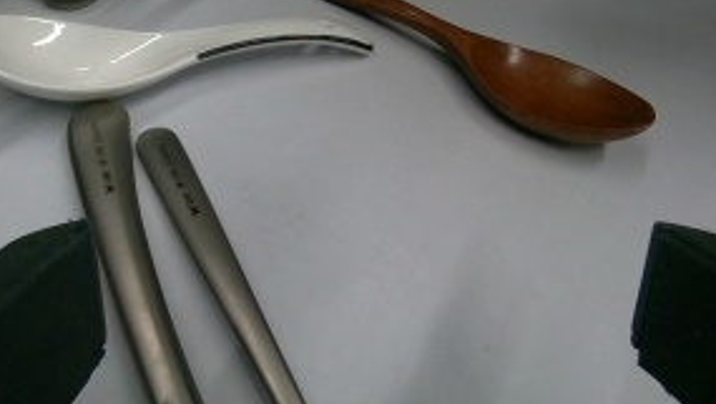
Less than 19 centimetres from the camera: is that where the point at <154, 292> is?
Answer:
yes
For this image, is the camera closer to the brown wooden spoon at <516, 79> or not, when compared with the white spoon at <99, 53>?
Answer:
no
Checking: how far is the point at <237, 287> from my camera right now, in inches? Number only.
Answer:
5.5
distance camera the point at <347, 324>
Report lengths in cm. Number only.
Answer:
14.2
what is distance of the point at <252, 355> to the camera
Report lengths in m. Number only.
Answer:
0.129
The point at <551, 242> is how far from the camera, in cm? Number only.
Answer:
17.2
